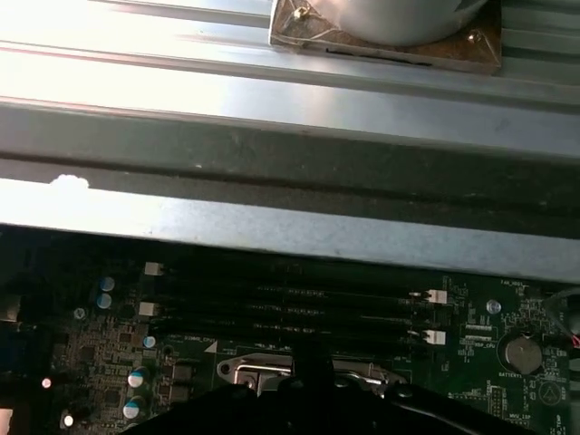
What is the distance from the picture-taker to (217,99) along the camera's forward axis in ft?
0.790

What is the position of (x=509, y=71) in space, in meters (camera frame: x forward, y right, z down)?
(0.252, 0.157, -0.107)

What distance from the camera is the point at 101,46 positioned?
0.797 ft

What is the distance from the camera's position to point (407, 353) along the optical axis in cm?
19.4

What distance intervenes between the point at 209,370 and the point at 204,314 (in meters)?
0.029

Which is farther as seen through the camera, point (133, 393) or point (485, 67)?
point (485, 67)

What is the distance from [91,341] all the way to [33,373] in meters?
0.032

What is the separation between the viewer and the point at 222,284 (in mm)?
199

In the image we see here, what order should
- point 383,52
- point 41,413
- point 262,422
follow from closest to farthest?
1. point 262,422
2. point 41,413
3. point 383,52

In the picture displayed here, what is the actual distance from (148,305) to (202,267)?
0.035 m

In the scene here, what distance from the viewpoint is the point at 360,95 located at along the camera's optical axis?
246mm

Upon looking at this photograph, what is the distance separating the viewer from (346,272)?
0.201 meters

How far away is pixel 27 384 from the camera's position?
0.180 meters

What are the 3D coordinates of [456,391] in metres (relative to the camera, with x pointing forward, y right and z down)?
(0.194, 0.092, 0.092)

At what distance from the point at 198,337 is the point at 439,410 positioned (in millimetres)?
132

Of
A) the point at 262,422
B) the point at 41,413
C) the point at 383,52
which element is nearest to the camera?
the point at 262,422

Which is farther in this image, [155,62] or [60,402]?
[155,62]

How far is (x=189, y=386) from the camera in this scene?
18.7 centimetres

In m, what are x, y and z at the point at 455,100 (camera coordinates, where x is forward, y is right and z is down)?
(0.248, 0.116, -0.084)

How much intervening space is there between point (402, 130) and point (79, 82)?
219 millimetres

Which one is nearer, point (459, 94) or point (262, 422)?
point (262, 422)

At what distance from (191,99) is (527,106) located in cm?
23.2

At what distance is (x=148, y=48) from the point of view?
0.244 meters
